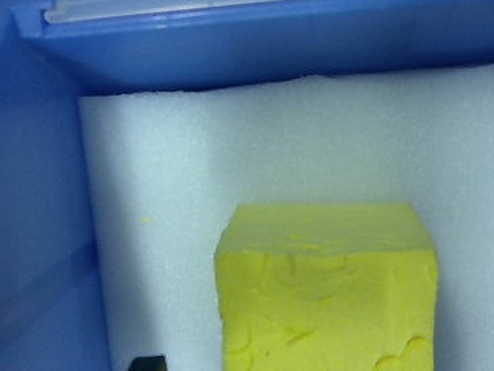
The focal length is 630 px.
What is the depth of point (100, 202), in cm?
22.8
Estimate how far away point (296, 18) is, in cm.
19.1
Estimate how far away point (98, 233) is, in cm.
22.9
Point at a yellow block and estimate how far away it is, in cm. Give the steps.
Location: (326, 328)
Edges: (221, 330), (433, 330)
Apparent span = 433 − 221 = 212 px
Real span ≈ 5.7 cm
Depth = focal length × real span / apparent span = 630 × 5.7 / 212 = 16.9 cm
